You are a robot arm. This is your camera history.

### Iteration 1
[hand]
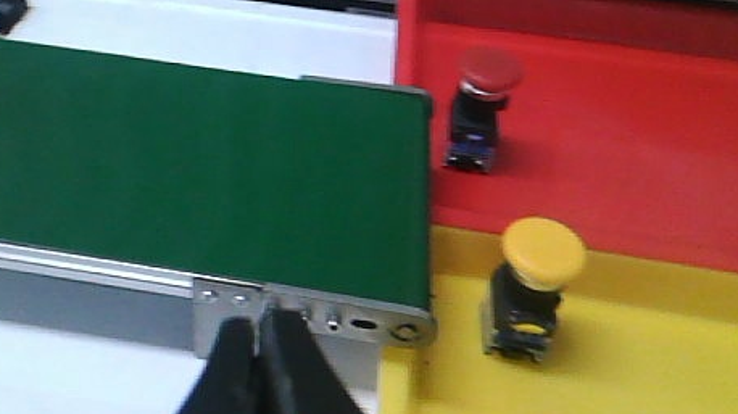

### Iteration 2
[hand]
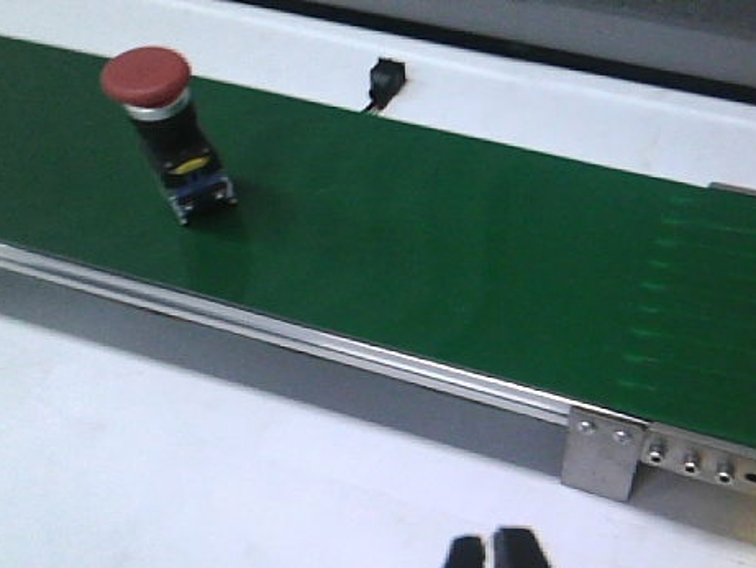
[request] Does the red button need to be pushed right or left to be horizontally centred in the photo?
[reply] right
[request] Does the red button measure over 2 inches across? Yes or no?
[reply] No.
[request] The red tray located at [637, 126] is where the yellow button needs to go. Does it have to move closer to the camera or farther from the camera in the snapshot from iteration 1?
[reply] farther
